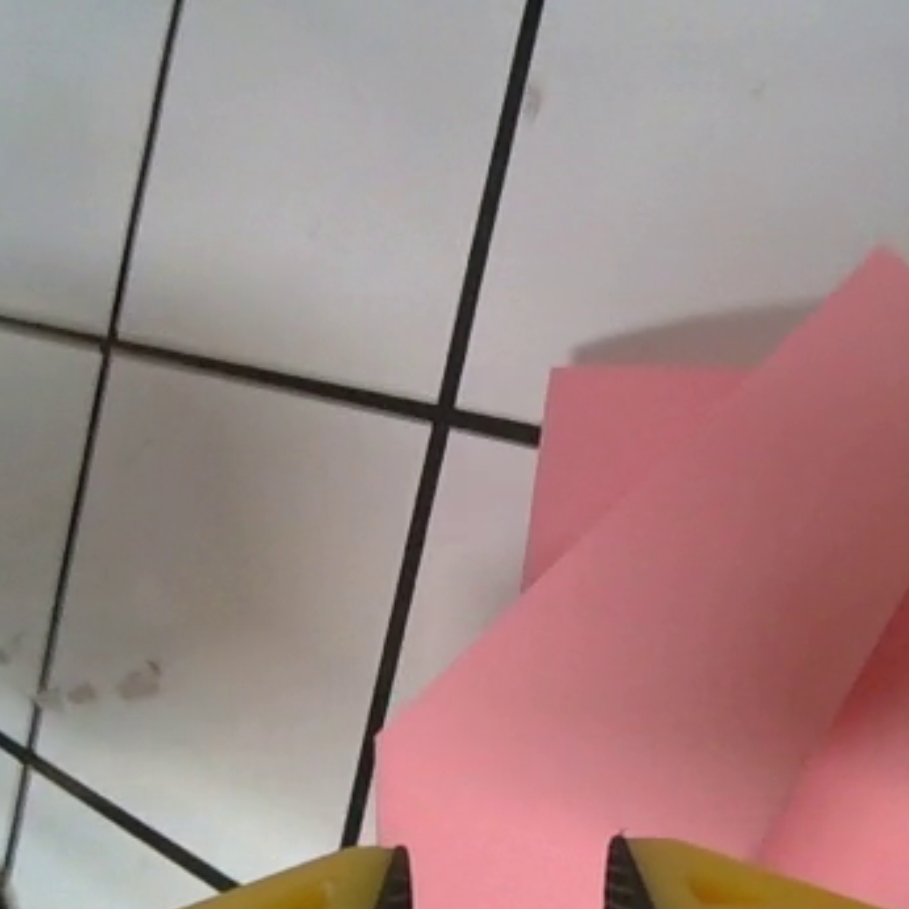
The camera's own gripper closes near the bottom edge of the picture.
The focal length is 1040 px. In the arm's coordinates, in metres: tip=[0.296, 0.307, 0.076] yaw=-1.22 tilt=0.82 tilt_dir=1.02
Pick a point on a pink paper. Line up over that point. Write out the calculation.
Pink paper: at (655, 692)
Where the gripper would land: (760, 809)
Offset right in the picture: about -0.013 m
Offset up in the picture: about 0.017 m
Picture right, in the arm's axes = (cos(yaw), sin(yaw)) = (cos(-1.22), sin(-1.22)) = (0.344, -0.939)
Picture up, in the arm's axes = (-sin(yaw), cos(yaw)) = (0.939, 0.344)
Move = offset right * picture right + offset up * picture up = -0.013 * (0.344, -0.939) + 0.017 * (0.939, 0.344) = (0.011, 0.018) m
Target = tip + move = (0.296, 0.307) + (0.011, 0.018) = (0.307, 0.325) m
Distance to move = sqrt(0.011^2 + 0.018^2) = 0.021 m
Already lined up (within 0.02 m)? 0.021 >= 0.02, so no
